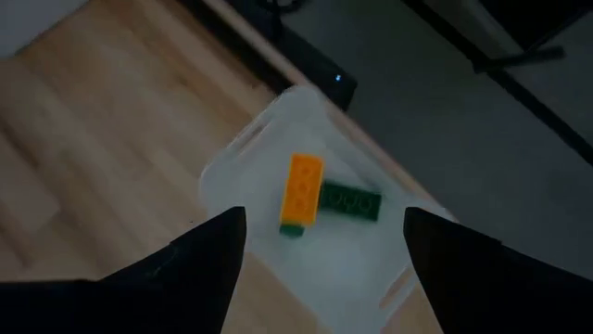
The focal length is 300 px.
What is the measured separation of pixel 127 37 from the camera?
1.183 feet

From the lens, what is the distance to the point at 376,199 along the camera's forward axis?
0.32 meters

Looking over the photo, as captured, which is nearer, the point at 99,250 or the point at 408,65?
the point at 99,250

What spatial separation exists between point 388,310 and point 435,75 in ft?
4.29

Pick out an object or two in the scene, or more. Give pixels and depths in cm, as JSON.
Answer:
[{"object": "long green brick", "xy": [350, 201], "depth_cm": 31.5}, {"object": "long orange brick", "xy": [302, 189], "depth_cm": 28.1}]

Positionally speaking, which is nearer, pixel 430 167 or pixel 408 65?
pixel 430 167

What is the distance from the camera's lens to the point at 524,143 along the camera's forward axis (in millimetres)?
1330

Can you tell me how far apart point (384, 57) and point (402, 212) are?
4.022 feet

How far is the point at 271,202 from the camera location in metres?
0.33

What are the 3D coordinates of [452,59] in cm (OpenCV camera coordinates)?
(71.2, -50.6, 139.1)

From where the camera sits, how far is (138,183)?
0.33 meters

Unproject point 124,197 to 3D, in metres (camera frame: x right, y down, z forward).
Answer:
(-0.190, 0.031, 0.323)

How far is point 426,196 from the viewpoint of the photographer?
296mm

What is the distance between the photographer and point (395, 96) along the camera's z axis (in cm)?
133.7

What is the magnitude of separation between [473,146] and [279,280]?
1.28 meters

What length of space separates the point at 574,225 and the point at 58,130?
174.3 centimetres

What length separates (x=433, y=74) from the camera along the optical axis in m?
1.37

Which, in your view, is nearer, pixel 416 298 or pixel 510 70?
pixel 416 298
